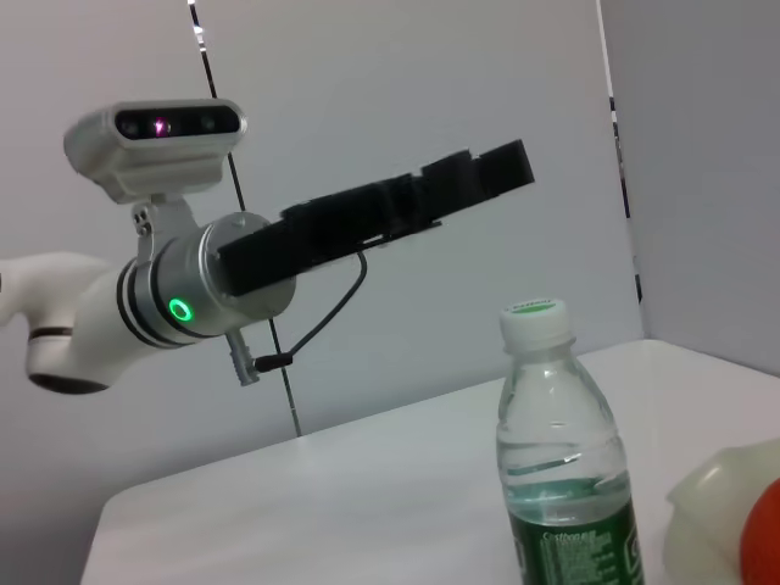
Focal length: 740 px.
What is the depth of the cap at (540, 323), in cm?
33.1
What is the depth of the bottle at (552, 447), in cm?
34.6
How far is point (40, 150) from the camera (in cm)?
67.6
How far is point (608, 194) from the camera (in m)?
0.801
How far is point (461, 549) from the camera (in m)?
0.484
